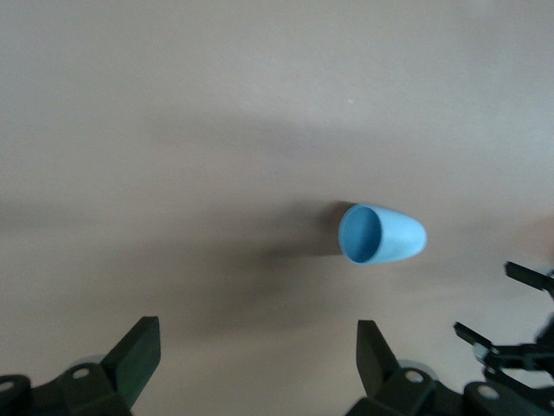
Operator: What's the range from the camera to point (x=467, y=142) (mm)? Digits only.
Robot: 524
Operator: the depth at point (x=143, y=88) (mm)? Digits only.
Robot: 309
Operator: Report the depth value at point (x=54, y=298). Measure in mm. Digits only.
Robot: 332
